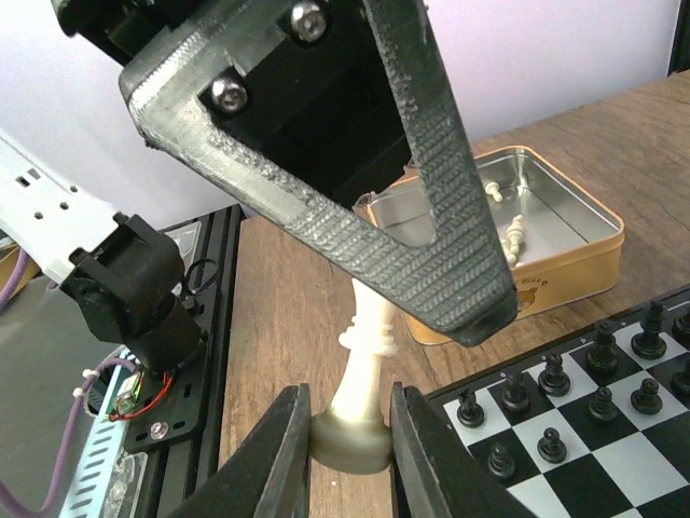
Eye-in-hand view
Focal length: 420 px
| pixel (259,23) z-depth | 8 cm |
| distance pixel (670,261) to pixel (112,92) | 66 cm |
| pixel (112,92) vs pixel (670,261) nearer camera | pixel (670,261) |
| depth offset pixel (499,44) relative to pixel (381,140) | 48 cm |
